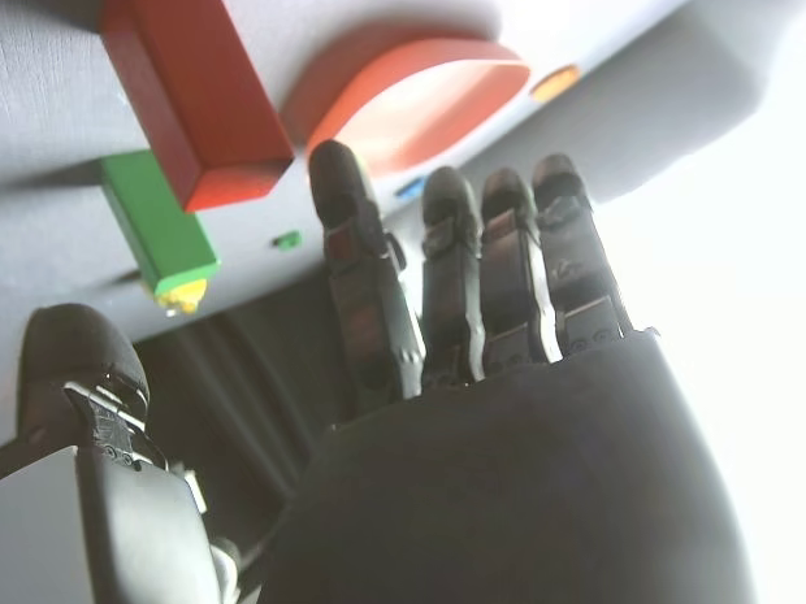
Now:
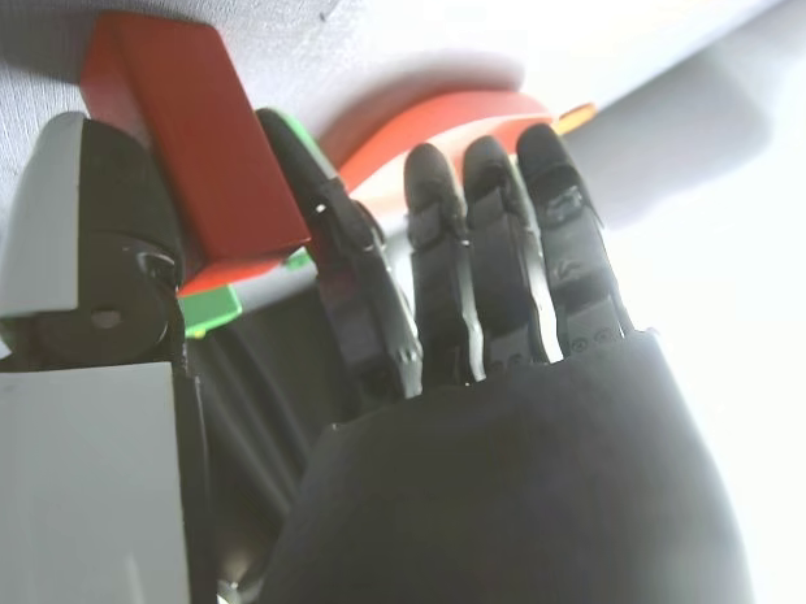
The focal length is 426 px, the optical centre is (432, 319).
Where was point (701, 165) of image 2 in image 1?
[689, 127]
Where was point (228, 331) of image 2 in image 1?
[225, 320]
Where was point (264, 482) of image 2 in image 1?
[266, 468]
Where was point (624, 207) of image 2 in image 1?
[614, 174]
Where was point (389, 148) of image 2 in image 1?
[362, 94]
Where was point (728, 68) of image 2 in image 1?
[712, 25]
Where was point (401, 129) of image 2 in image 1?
[375, 75]
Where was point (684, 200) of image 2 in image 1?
[674, 165]
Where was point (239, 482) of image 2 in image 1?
[241, 468]
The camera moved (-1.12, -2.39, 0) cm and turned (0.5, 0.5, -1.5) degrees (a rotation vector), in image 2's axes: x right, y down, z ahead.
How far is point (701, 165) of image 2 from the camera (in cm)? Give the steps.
Same point in image 1: (689, 127)
Lens distortion: small
Without the rotation = (689, 127) rotated by (-0.5, -0.5, 1.5) degrees = (688, 139)
Shift in y = 139 - 165 = -26 px
Pixels from centre = 139 - 319 = -180 px
Depth = (focal length * move down - pixels from centre * move ahead) / shift = (426 * (-2.39) - (-180) * 0) / (-26) = (-1018.14 - 0) / (-26) = -1018.14 / (-26) = 39.2 cm
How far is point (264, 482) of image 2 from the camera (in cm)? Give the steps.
Same point in image 1: (266, 468)
Lens distortion: small
Without the rotation = (266, 468) rotated by (-0.5, -0.5, 1.5) degrees = (257, 468)
Shift in y = 468 - 482 = -14 px
Pixels from centre = 468 - 319 = 149 px
Depth = (focal length * move down - pixels from centre * move ahead) / shift = (426 * (-2.39) - 149 * 0) / (-14) = (-1018.14 - 0) / (-14) = -1018.14 / (-14) = 72.7 cm
